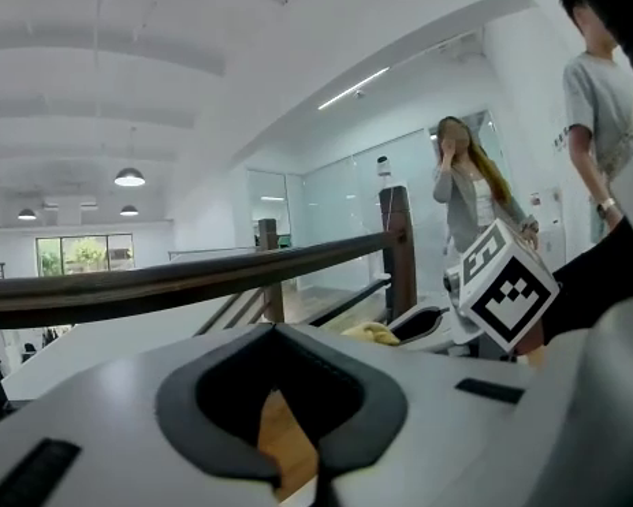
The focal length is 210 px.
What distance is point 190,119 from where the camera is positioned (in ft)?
9.547

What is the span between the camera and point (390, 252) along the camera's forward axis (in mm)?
1090

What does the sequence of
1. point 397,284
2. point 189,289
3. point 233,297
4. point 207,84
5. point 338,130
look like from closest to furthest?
1. point 189,289
2. point 397,284
3. point 233,297
4. point 207,84
5. point 338,130

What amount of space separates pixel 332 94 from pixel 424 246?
2.386 meters

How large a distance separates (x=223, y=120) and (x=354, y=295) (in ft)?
9.258

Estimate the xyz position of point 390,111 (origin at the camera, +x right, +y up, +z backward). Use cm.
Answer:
(122.2, 210.1, -271.0)

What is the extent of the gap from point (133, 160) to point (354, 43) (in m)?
5.011

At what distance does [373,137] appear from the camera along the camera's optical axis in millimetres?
2988

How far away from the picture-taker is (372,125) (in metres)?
2.935

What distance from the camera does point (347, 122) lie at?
315.9cm

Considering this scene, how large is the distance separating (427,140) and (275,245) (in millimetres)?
2538

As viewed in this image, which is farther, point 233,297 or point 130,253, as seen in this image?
point 130,253

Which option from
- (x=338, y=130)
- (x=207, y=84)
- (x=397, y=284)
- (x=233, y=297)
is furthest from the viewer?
(x=338, y=130)

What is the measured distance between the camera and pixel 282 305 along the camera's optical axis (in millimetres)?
2281

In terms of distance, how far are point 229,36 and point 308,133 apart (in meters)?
2.204

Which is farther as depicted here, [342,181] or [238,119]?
[342,181]

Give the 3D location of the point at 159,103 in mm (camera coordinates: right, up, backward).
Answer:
(-2546, 2513, -2233)

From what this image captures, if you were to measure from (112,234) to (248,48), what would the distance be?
5.803 meters

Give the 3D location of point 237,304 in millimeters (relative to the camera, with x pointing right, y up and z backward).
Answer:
(-774, -526, -1955)

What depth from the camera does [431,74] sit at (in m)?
2.186

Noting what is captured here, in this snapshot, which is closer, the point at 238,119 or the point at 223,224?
the point at 238,119

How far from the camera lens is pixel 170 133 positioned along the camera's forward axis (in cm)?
295.4

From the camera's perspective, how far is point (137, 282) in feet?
0.850
